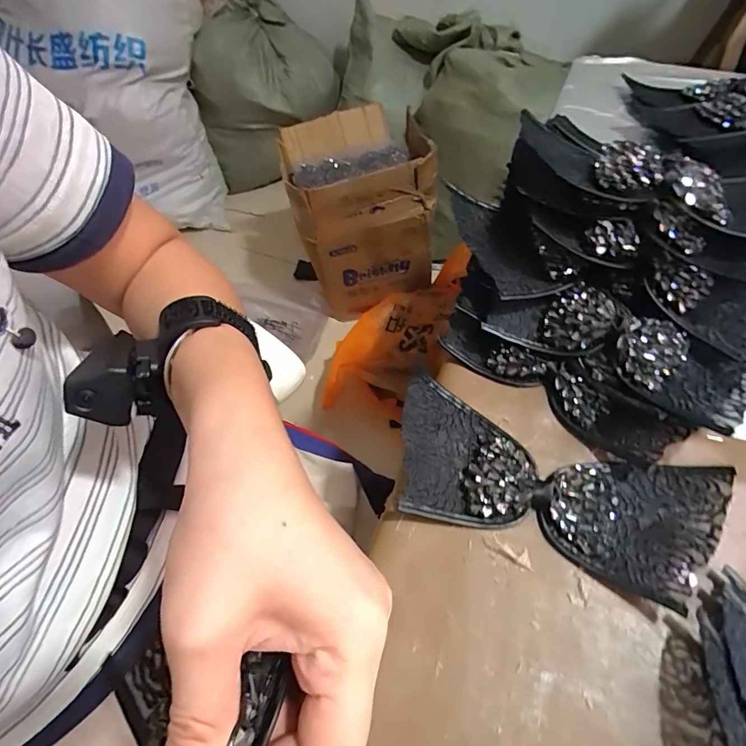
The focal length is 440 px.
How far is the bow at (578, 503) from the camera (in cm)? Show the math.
Edges: (403, 448), (718, 544)
True size ≈ 21.1 cm
Apparent size = √((718 − 403)² + (544 − 448)²) = 329 px
Distance = focal length × true size ÷ apparent size = 440 × 21.1 ÷ 329 = 28.2 cm
